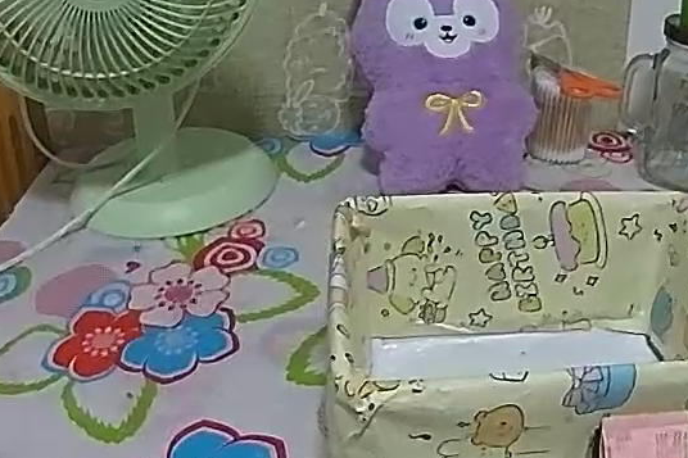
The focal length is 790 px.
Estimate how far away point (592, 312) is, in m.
0.457
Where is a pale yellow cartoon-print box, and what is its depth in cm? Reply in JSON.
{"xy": [645, 264], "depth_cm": 44.6}
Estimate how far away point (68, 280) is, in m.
0.513
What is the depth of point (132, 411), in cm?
40.6
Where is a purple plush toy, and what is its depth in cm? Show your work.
Position in the image: (438, 50)
Opposite edges: (366, 78), (523, 56)
Size in the image = √((523 - 366)² + (78 - 56)²) = 159 px
Physical size ≈ 12.8 cm
Depth = focal length · physical size / size in the image = 790 · 12.8 / 159 = 63.6 cm
